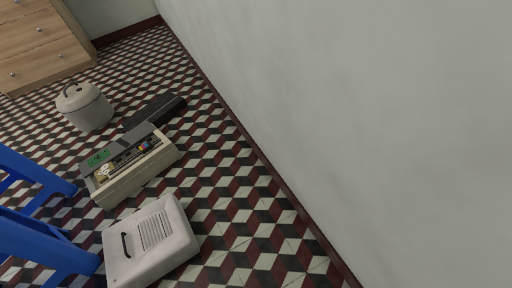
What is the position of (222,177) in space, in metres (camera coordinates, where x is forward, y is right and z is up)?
(1.169, -0.153, -0.153)

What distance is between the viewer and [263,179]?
111.4 centimetres

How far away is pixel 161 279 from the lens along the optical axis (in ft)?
2.987

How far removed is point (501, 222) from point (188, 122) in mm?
1430

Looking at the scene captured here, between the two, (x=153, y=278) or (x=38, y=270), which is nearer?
(x=153, y=278)

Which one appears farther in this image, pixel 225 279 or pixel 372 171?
pixel 225 279

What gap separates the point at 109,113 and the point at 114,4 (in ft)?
5.033

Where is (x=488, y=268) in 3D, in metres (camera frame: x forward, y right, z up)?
(0.264, 0.241, -0.129)

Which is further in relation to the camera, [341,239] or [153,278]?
[153,278]

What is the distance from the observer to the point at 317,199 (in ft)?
2.277

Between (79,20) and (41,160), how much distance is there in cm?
165.5

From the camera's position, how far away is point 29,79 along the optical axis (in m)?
2.216

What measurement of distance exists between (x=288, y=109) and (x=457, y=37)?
15.52 inches

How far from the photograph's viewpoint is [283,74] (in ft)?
1.672

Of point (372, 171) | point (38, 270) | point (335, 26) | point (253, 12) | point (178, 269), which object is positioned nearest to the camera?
point (335, 26)

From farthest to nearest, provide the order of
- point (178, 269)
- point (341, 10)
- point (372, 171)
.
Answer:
1. point (178, 269)
2. point (372, 171)
3. point (341, 10)

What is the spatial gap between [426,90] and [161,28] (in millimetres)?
2985

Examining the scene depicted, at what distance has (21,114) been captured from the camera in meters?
2.022

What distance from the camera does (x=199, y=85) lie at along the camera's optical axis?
1762 mm

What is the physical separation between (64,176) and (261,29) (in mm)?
1450

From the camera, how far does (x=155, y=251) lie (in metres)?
0.880

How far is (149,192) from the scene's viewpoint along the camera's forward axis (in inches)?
47.17

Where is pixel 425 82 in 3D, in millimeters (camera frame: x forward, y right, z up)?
(230, 153, 55)
